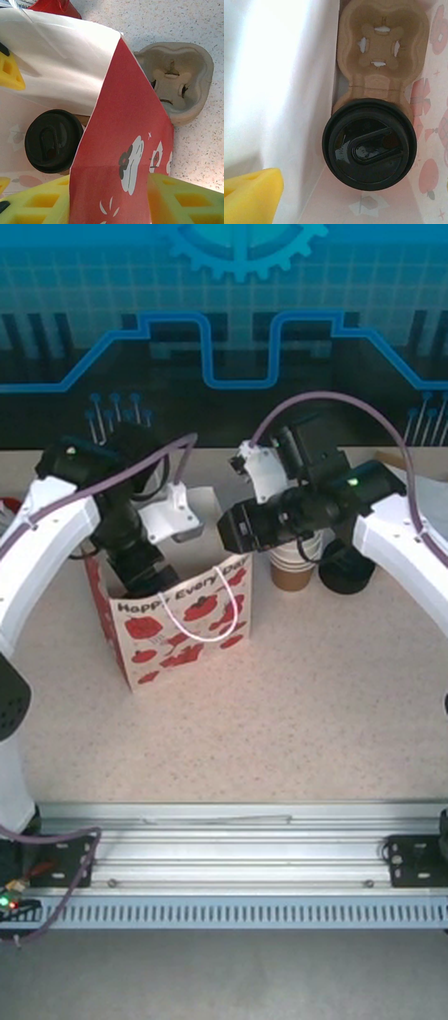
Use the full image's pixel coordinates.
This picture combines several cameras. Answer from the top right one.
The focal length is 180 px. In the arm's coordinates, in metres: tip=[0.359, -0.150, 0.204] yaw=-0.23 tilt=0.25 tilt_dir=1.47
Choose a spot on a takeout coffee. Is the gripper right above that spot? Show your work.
Takeout coffee: at (369, 142)
Where the gripper would land: (367, 133)
Gap right in the image ~ 0.002 m
Gap up in the image ~ -0.009 m
Image right, in the arm's axes = (cos(yaw), sin(yaw)) = (cos(-0.23), sin(-0.23)) = (0.974, -0.228)
Image up, in the arm's axes = (-sin(yaw), cos(yaw)) = (0.228, 0.974)
Move = gap right * image right + gap up * image up = 0.002 * (0.974, -0.228) + (-0.009) * (0.228, 0.974) = (0.000, -0.009) m
New position = tip + move = (0.359, -0.150) + (0.000, -0.009) = (0.359, -0.159) m
Length of the move = sqrt(0.000**2 + (-0.009)**2) = 0.009 m
Lined up (within 0.02 m)? 0.009 < 0.02, so yes
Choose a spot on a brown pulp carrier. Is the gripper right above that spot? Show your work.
Brown pulp carrier: at (380, 51)
Where the gripper would land: (367, 133)
Gap right in the image ~ 0.015 m
Gap up in the image ~ 0.080 m
Image right, in the arm's axes = (cos(yaw), sin(yaw)) = (cos(-0.23), sin(-0.23)) = (0.974, -0.228)
Image up, in the arm's axes = (-sin(yaw), cos(yaw)) = (0.228, 0.974)
Move = gap right * image right + gap up * image up = 0.015 * (0.974, -0.228) + 0.080 * (0.228, 0.974) = (0.033, 0.074) m
New position = tip + move = (0.359, -0.150) + (0.033, 0.074) = (0.392, -0.076) m
Length of the move = sqrt(0.033**2 + 0.074**2) = 0.081 m
Lined up (within 0.02 m)? 0.081 >= 0.02, so no
